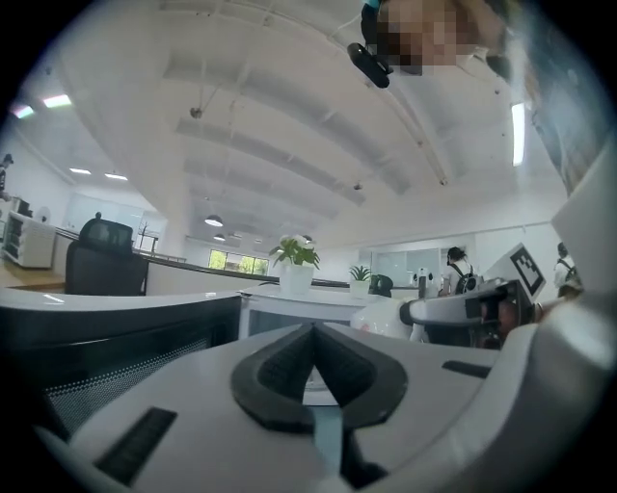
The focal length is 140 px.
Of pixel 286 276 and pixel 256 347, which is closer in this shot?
pixel 256 347

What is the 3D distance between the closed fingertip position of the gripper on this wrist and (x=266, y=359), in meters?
0.061

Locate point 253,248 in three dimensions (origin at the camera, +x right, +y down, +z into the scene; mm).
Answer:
(-2386, 89, 5819)

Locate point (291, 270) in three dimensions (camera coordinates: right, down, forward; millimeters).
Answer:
(-42, 53, 323)

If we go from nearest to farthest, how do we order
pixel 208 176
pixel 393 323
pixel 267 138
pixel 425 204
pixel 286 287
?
pixel 393 323 → pixel 286 287 → pixel 267 138 → pixel 425 204 → pixel 208 176

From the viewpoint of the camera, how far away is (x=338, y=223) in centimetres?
523.1

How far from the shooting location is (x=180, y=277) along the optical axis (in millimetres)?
661

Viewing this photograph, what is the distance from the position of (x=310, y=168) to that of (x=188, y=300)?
12.574 feet

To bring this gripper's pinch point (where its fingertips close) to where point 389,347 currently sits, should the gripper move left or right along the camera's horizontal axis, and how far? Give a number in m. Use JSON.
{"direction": "right", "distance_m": 0.032}

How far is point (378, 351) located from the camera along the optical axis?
0.186ft

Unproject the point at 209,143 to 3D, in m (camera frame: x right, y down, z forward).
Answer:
(-2.297, -2.358, 2.507)

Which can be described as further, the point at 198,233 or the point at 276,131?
the point at 198,233

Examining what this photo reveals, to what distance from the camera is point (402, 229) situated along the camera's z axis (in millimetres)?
3505

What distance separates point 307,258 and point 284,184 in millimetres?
4096

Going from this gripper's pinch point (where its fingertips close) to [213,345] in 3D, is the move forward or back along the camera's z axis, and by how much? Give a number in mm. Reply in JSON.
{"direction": "forward", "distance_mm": 58}

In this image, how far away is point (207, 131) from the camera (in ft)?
7.245

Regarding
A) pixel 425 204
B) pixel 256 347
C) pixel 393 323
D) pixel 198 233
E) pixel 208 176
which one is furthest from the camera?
pixel 198 233

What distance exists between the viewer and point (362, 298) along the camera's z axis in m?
0.351

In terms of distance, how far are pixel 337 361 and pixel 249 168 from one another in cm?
424.5

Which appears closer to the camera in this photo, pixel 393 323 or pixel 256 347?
pixel 256 347

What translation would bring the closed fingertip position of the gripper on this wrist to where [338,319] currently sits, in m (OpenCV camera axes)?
(0.045, 0.082, 0.142)

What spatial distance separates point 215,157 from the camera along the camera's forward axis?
2904 millimetres

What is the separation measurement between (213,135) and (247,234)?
3.942 m

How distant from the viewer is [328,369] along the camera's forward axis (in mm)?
79

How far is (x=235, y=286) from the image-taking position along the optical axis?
0.800 meters

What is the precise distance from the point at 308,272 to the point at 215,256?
19.748 ft

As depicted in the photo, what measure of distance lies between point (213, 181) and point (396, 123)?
468.3cm
